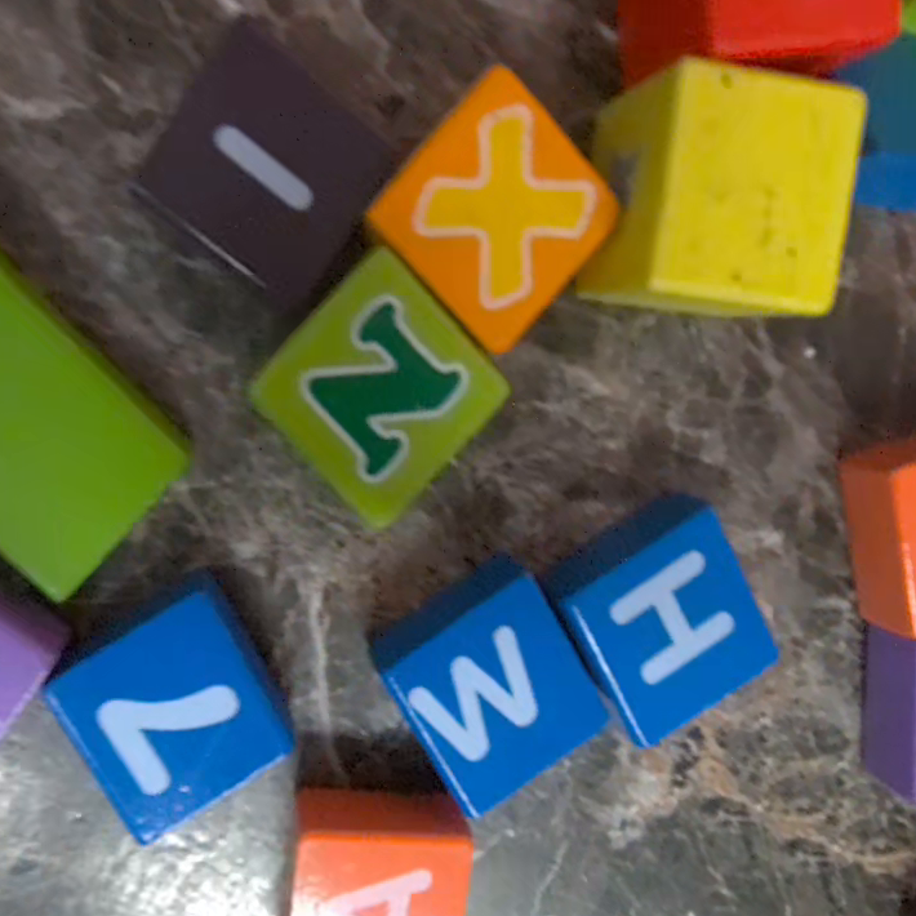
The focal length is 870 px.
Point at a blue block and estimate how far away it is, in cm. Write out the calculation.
Pixel: (172, 714)
Opposite edges: (87, 760), (259, 655)
Span in the image = √((259 − 87)² + (760 − 655)²) = 202 px
Real span ≈ 3.0 cm
Distance = focal length × real span / span in the image = 870 × 3.0 / 202 = 12.9 cm
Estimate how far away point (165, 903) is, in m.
0.156
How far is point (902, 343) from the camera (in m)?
0.161
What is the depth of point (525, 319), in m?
0.130
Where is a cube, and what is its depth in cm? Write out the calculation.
Pixel: (378, 391)
Opposite edges: (308, 316), (452, 460)
Span in the image = √((452 − 308)² + (460 − 316)²) = 204 px
Real span ≈ 2.9 cm
Distance = focal length × real span / span in the image = 870 × 2.9 / 204 = 12.4 cm
